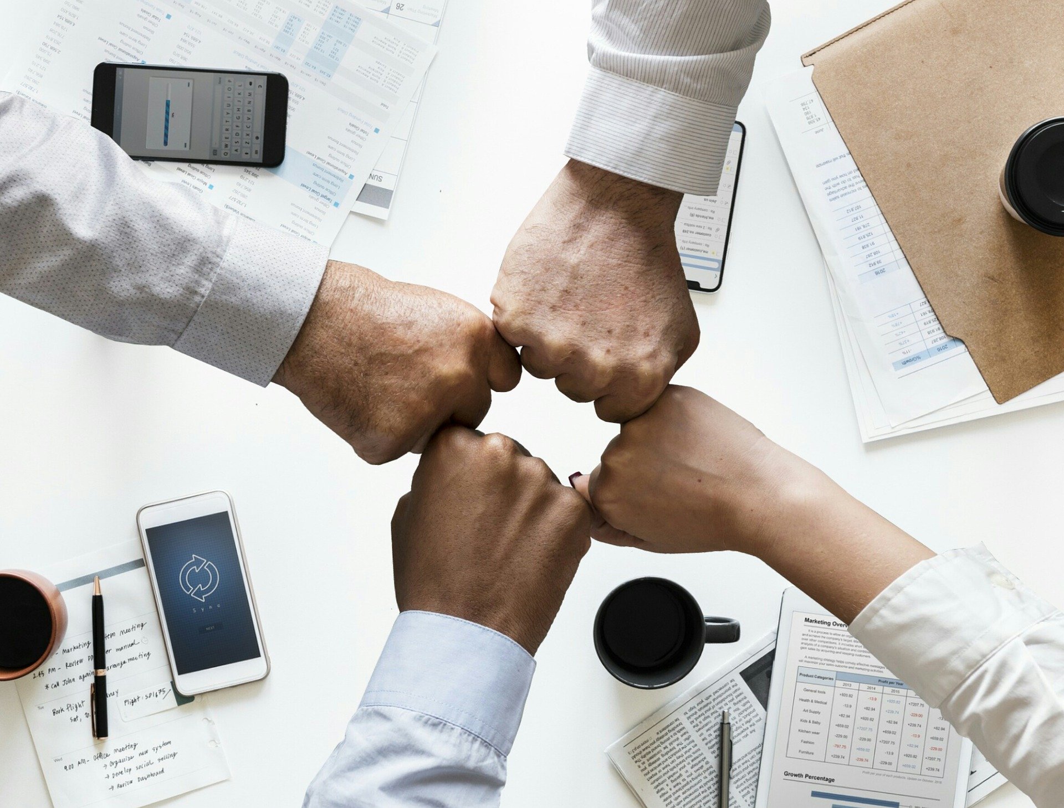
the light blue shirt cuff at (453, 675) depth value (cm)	68.9
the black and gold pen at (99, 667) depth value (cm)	85.5
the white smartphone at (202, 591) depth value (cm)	86.7
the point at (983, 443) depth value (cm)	89.8
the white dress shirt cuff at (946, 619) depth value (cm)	70.2
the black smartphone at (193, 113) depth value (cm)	89.0
